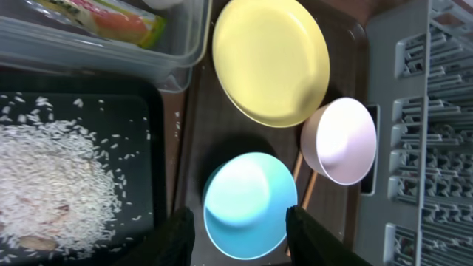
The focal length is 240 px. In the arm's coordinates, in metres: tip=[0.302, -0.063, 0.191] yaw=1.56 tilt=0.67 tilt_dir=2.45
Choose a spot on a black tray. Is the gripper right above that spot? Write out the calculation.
Black tray: pixel (130, 96)
Going straight down, the gripper lands at: (164, 173)
Error right in the image ≈ -0.033 m
Error up in the image ≈ 0.081 m
Image right, in the arm's axes = (cos(yaw), sin(yaw)) = (cos(1.56), sin(1.56)) = (0.011, 1.000)
Image up, in the arm's axes = (-sin(yaw), cos(yaw)) = (-1.000, 0.011)
Move = error right × image right + error up × image up = -0.033 × (0.011, 1.000) + 0.081 × (-1.000, 0.011) = (-0.081, -0.032) m
New position = tip + move = (0.302, -0.063) + (-0.081, -0.032) = (0.221, -0.095) m
Length of the move = √((-0.081)² + (-0.032)²) = 0.087 m
Lined up (within 0.02 m)? 0.087 ≥ 0.02, so no
